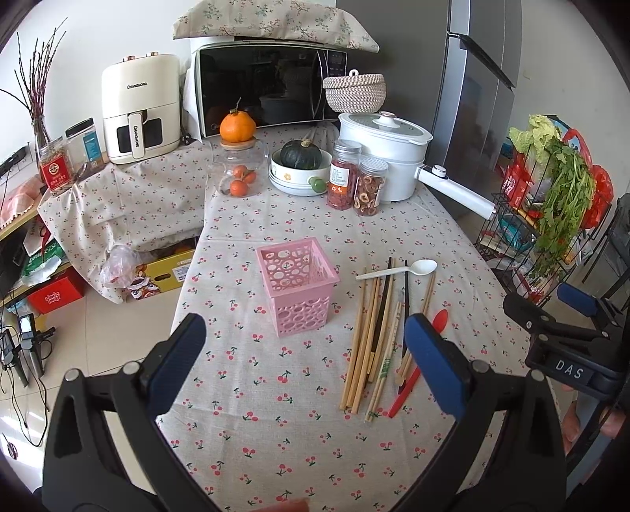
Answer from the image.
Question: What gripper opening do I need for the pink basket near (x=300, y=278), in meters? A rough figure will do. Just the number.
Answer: 0.08

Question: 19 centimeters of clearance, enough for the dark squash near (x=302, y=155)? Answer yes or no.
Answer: yes

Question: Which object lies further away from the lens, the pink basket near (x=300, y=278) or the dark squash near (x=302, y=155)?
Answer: dark squash

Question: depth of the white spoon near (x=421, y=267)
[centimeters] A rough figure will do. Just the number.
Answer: 41

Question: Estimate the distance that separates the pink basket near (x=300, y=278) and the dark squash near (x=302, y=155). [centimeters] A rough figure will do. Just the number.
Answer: 31

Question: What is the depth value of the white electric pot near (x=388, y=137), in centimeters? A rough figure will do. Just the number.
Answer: 44

